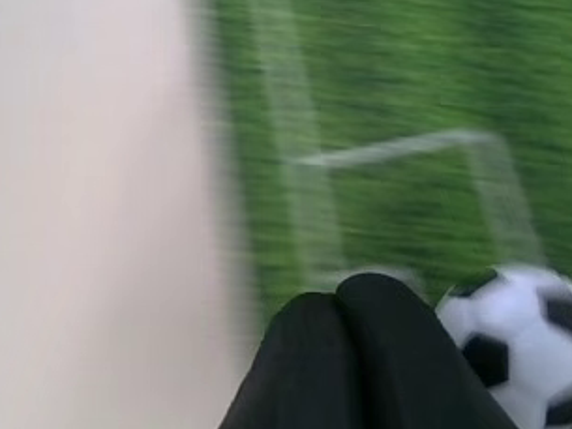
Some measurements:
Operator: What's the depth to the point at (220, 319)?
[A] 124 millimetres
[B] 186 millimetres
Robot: A
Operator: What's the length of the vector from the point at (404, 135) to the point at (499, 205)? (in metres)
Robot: 0.022 metres.
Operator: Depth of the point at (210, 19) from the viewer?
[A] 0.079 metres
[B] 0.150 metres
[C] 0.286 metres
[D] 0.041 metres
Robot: B
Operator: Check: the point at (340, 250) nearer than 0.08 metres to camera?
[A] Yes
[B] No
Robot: B
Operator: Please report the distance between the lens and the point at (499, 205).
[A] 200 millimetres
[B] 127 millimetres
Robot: B
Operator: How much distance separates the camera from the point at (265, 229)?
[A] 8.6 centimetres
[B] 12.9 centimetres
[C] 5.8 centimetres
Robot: B
